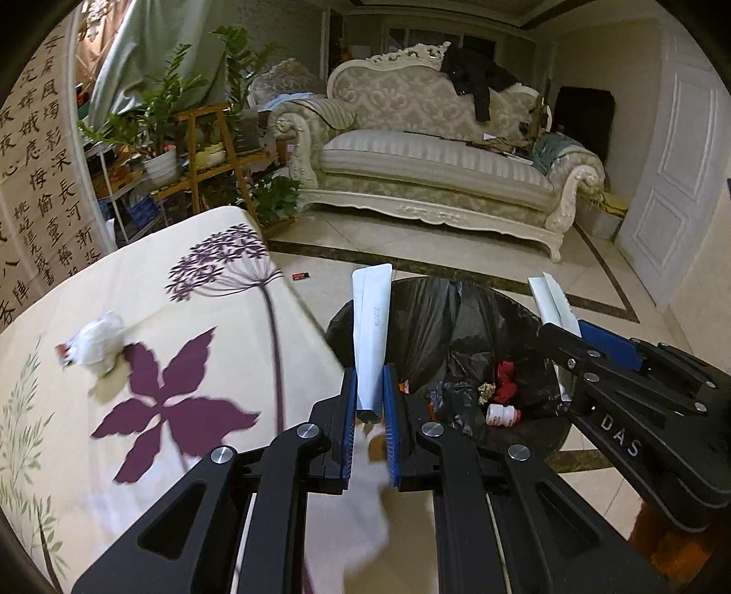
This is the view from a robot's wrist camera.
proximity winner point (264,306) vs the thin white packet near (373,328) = thin white packet near (373,328)
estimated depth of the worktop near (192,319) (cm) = 18.9
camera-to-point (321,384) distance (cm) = 15.8
